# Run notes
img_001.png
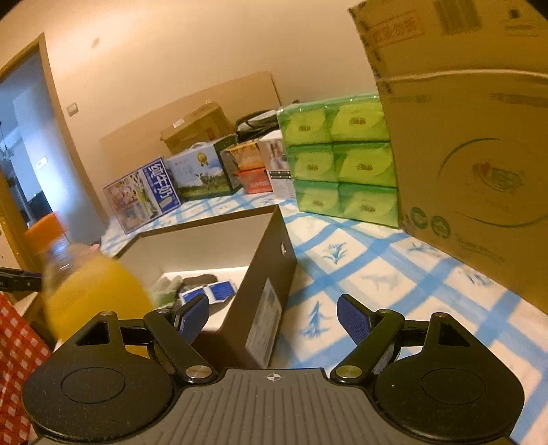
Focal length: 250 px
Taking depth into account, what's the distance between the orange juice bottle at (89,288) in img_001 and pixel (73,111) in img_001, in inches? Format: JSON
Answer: {"result_in": 77.2}
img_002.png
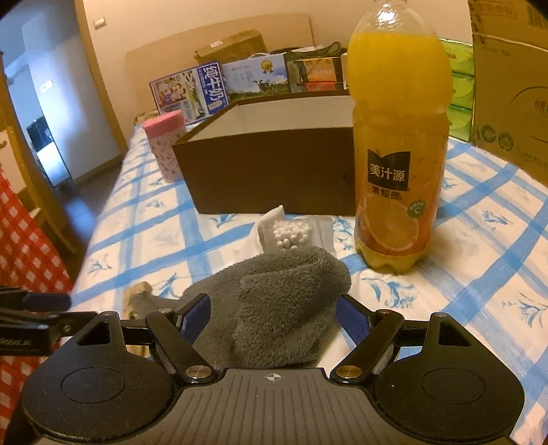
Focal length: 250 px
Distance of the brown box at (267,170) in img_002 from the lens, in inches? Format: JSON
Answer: {"result_in": 11.8}
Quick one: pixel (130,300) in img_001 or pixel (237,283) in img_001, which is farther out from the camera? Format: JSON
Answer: {"result": "pixel (237,283) in img_001"}
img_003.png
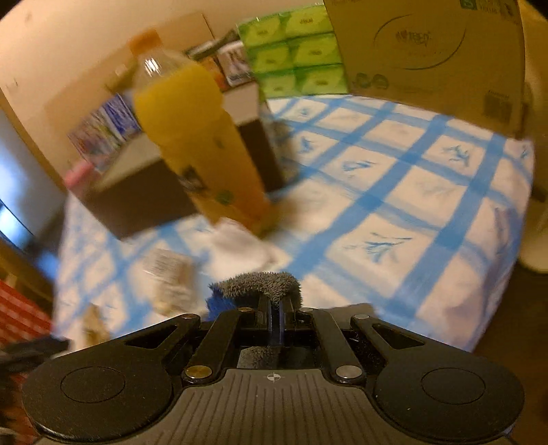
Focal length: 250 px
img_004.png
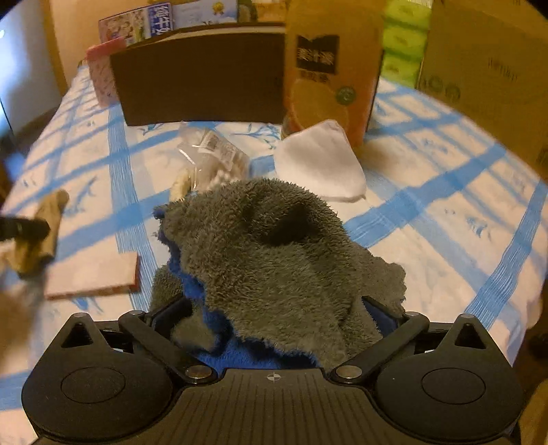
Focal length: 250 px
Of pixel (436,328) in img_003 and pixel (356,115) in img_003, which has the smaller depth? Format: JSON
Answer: {"result": "pixel (436,328) in img_003"}
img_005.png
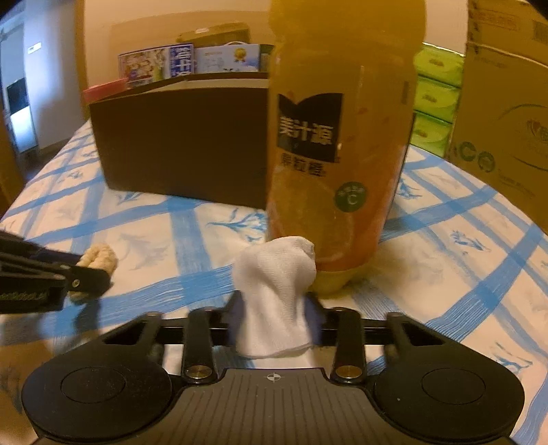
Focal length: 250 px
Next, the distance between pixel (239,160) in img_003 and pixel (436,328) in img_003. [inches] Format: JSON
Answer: {"result_in": 9.9}
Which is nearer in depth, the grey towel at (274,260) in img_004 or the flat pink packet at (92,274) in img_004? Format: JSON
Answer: {"result": "grey towel"}
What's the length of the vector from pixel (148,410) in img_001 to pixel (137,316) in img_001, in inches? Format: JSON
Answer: {"result_in": 5.2}
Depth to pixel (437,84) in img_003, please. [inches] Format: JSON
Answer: {"result_in": 13.1}
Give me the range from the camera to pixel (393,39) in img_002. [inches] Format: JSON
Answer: {"result_in": 4.8}
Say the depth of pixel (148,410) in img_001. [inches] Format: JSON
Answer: {"result_in": 1.6}
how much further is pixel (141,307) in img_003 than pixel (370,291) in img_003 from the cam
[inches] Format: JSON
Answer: {"result_in": 3.4}
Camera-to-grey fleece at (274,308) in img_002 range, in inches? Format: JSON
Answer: {"result_in": 6.5}
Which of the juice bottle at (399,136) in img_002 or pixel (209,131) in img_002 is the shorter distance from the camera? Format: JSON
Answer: {"result": "juice bottle at (399,136) in img_002"}
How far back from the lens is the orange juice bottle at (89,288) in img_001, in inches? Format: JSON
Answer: {"result_in": 5.2}
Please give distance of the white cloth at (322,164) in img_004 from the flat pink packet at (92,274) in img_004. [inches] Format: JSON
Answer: {"result_in": 8.1}
